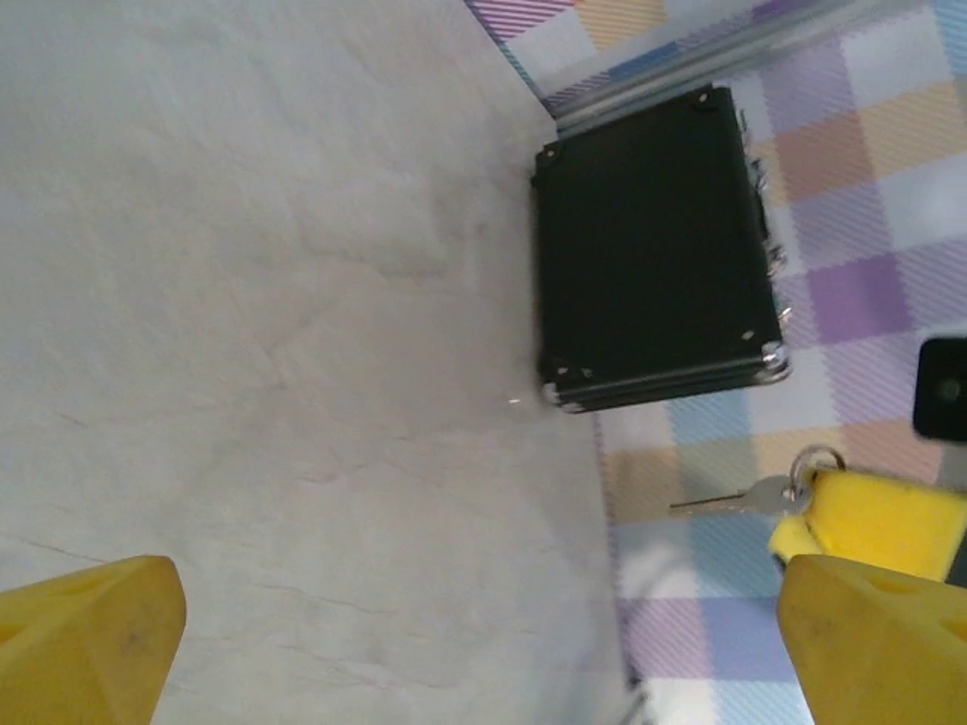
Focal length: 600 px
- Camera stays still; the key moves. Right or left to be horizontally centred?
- Left
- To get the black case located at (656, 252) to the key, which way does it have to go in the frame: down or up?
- Down
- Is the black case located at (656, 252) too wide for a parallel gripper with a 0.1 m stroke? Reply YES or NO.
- YES
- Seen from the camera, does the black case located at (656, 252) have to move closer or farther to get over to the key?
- Closer
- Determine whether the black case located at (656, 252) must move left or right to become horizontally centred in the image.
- Left
